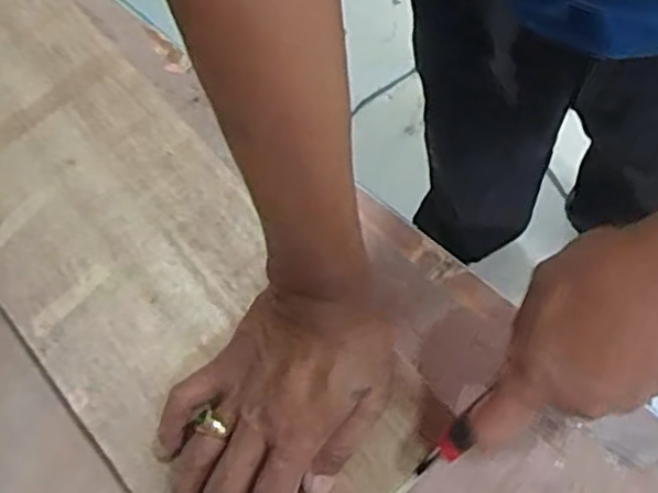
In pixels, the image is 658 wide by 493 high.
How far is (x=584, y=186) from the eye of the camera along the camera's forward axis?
3.535ft

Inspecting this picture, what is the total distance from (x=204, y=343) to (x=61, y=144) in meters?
0.20

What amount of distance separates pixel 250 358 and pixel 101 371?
0.372 ft

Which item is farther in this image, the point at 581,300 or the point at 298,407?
the point at 298,407

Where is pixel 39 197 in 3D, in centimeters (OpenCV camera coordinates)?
(-20.2, -3.8, 56.5)

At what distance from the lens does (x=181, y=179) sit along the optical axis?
545 mm

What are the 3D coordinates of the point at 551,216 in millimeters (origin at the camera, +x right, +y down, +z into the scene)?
(415, -56, 1316)

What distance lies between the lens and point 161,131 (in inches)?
22.13

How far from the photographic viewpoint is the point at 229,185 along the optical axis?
53.7 centimetres

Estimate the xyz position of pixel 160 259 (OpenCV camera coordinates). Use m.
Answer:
(-0.111, 0.007, 0.526)

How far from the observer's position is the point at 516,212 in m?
1.04

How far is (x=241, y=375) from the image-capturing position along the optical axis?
0.46m

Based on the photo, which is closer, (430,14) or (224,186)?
(224,186)

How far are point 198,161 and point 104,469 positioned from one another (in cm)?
21.1

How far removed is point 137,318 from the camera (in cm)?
51.7

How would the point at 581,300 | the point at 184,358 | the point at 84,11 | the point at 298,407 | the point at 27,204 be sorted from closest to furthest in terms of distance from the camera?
the point at 581,300, the point at 298,407, the point at 184,358, the point at 27,204, the point at 84,11

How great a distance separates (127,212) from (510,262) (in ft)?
2.80

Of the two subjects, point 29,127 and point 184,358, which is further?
point 29,127

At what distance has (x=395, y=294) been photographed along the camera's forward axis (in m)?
0.50

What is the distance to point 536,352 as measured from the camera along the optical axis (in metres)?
0.34

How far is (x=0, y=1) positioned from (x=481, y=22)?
401 mm

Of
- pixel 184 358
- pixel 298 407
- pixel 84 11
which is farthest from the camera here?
pixel 84 11

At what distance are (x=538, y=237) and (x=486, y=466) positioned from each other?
3.078 ft
